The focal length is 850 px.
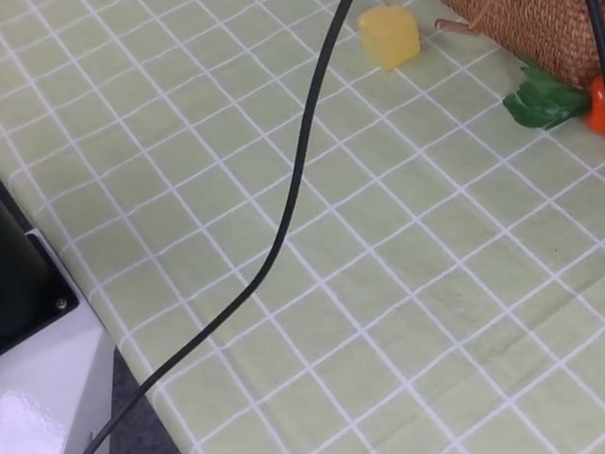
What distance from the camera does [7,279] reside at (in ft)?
1.836

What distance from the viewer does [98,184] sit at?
665 mm

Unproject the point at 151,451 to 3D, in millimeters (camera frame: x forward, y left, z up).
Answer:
(1379, 234, -353)

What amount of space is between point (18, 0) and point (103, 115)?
20.8cm

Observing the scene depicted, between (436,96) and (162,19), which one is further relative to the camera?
(162,19)

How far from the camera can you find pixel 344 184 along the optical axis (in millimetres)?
612

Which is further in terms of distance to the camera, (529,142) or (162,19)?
(162,19)

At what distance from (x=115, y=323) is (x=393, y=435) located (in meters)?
0.206

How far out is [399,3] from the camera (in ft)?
2.374

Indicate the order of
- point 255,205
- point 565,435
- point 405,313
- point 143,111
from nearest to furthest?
point 565,435 < point 405,313 < point 255,205 < point 143,111

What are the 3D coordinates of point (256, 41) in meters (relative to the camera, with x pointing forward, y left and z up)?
(0.731, 0.038, 0.157)

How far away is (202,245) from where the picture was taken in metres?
0.605

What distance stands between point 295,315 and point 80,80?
323 mm

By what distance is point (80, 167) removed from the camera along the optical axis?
0.680m

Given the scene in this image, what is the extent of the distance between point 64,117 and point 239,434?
0.337 meters

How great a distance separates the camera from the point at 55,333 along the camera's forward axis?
0.598 metres

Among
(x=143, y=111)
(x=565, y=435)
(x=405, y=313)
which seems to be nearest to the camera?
(x=565, y=435)

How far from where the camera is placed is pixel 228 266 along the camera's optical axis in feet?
1.929

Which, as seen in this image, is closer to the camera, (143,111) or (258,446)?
(258,446)

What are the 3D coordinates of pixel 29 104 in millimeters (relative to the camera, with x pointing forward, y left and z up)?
(740, 225, 102)

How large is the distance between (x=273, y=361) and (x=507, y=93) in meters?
0.272

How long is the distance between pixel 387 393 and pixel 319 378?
0.144 ft

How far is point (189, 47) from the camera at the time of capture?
0.745 meters
